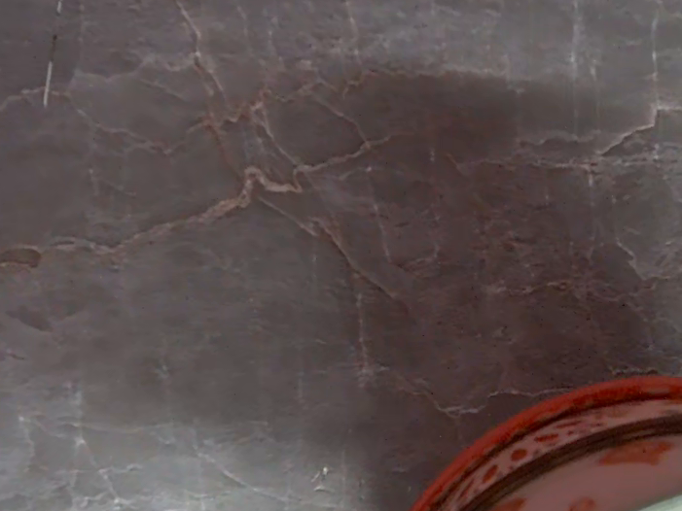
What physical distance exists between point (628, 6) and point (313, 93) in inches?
3.31

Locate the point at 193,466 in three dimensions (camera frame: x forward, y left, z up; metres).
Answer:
(0.172, 0.038, -0.052)

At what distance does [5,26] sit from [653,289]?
6.79 inches

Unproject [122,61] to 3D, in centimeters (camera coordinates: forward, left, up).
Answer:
(17.6, 5.1, 4.2)

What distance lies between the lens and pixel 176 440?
0.566ft

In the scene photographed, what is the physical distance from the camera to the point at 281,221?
0.569 ft

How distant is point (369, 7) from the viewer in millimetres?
174

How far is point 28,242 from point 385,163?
0.09 m

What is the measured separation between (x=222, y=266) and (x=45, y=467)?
0.07 m

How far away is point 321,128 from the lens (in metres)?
0.17

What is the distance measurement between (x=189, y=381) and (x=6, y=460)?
1.94 inches

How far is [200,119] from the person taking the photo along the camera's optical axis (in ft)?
0.57

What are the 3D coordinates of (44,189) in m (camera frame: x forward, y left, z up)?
(0.176, 0.071, 0.013)

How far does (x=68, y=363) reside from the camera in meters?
0.17

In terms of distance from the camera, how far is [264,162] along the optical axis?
17.4 cm

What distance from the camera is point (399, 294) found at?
0.563ft

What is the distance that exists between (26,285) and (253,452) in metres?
0.07

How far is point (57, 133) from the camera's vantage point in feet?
0.58
